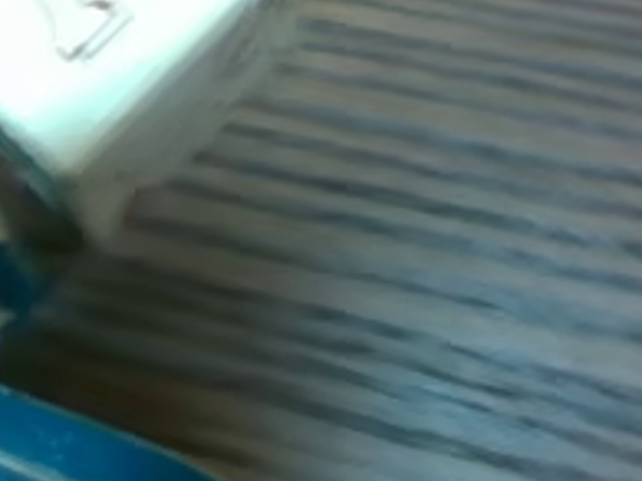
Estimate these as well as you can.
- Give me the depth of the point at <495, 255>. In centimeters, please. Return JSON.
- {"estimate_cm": 11.9}
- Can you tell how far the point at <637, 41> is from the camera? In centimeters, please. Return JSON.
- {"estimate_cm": 12.6}
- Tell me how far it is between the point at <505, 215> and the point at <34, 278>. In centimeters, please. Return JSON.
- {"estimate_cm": 5.0}
